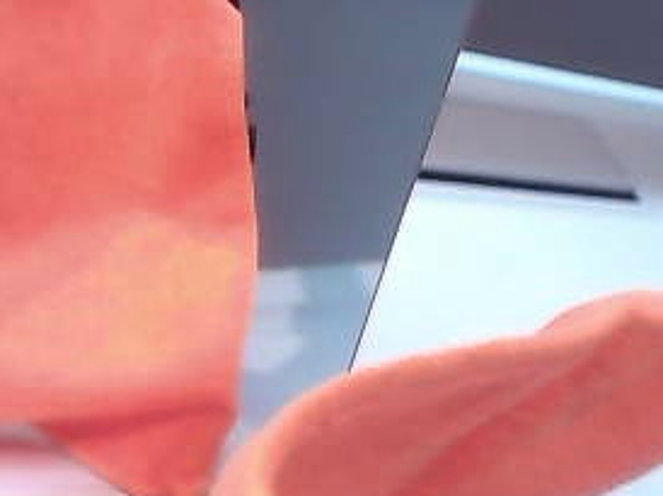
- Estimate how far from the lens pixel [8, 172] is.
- Roughly 32.7 cm.
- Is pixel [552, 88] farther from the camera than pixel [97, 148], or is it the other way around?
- Pixel [552, 88].
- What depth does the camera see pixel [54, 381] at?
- Roughly 37.3 cm.
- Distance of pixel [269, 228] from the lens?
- Roughly 39.5 cm.
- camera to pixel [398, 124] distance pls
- Roughly 39.7 cm.
